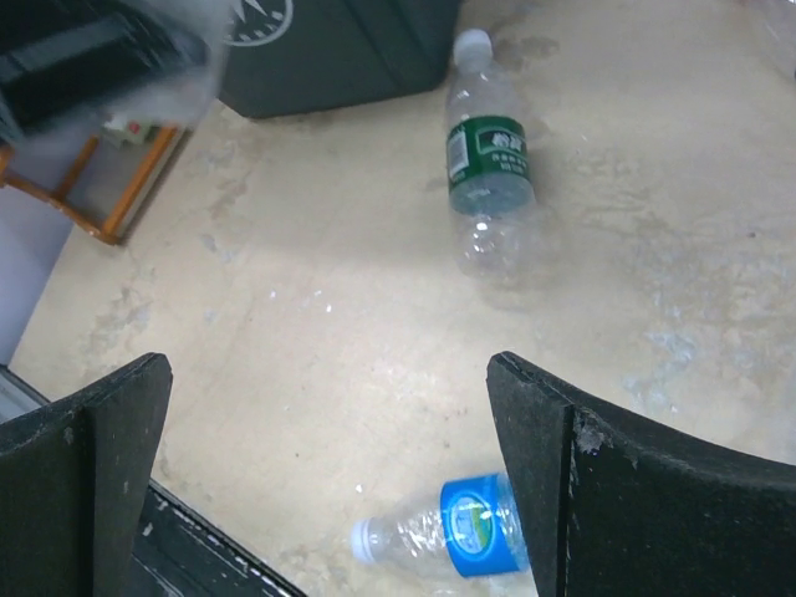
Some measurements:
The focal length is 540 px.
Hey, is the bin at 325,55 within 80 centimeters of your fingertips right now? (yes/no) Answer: yes
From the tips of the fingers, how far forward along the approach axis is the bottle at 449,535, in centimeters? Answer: 1.7 centimeters
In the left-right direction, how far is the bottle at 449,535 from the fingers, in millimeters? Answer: right by 75 millimeters
